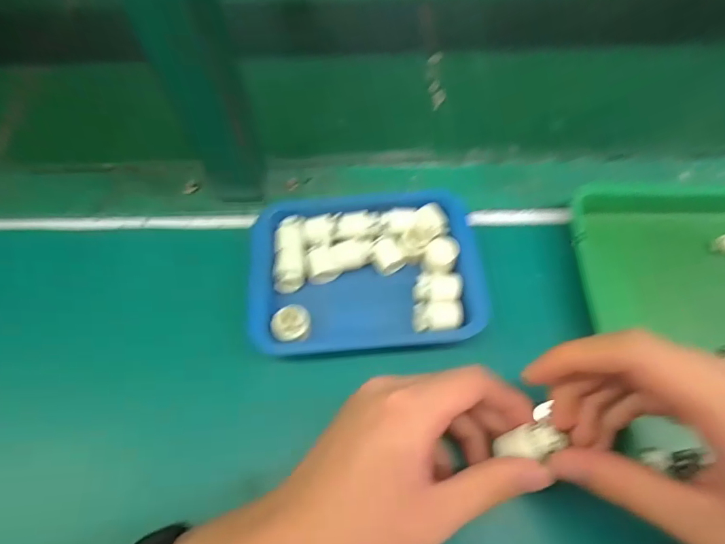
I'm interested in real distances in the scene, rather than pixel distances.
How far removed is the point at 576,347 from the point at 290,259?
0.193 metres

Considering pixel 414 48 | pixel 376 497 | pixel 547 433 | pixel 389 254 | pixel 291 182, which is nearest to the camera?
pixel 376 497

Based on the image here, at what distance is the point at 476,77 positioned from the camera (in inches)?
16.85

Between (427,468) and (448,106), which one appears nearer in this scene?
(427,468)

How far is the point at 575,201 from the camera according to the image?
0.321 metres

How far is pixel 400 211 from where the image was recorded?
327 millimetres

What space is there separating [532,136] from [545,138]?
1.1 centimetres

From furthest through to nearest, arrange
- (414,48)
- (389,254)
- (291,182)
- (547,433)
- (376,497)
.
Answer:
(414,48) > (291,182) > (389,254) > (547,433) > (376,497)

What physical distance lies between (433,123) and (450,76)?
5.9 centimetres

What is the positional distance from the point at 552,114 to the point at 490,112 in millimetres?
57

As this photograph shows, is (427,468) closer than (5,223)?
Yes

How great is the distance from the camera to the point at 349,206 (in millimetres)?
339

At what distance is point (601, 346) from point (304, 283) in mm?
191

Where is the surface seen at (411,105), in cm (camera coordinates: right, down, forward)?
(4.6, -15.6, 41.4)

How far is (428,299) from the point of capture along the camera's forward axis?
297mm

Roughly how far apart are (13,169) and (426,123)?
0.368 meters

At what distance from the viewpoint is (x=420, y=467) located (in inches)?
8.10

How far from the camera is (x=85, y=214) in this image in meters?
0.354

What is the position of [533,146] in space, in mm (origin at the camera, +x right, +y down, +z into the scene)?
(150, -110, 386)

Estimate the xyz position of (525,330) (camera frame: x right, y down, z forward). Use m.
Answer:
(0.125, 0.044, 0.338)

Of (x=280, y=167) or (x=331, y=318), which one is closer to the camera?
(x=331, y=318)

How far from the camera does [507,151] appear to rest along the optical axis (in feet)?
1.261

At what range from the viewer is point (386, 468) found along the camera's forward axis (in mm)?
203
